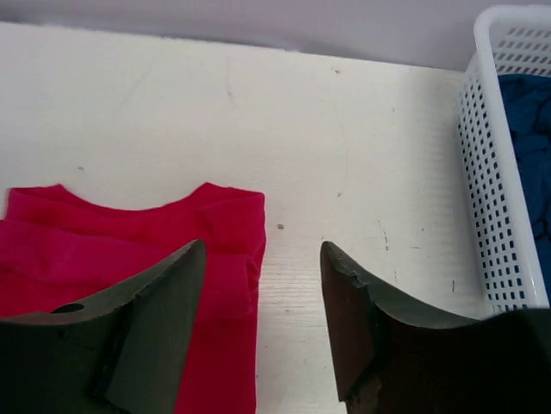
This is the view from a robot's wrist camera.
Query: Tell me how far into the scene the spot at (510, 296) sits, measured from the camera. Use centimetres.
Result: 27.7 centimetres
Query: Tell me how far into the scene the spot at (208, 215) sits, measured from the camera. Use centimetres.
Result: 31.5 centimetres
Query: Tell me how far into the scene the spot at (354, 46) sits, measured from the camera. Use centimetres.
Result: 40.4 centimetres
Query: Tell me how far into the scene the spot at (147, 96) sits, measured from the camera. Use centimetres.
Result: 36.3 centimetres
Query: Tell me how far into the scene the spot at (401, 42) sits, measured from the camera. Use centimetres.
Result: 39.6 centimetres
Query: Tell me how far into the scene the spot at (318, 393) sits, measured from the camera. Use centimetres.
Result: 30.3 centimetres
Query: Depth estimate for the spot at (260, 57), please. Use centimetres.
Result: 39.5 centimetres
